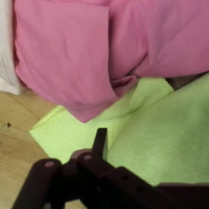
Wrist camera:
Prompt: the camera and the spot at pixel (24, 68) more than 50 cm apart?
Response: No.

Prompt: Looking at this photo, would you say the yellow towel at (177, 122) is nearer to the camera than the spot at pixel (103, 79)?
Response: No.

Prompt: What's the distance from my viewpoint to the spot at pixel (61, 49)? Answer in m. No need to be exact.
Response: 0.16

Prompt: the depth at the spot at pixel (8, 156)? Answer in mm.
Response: 282

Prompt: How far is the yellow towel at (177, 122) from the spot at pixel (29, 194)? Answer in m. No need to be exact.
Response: 0.13

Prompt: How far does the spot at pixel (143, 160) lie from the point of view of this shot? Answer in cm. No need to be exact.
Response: 19

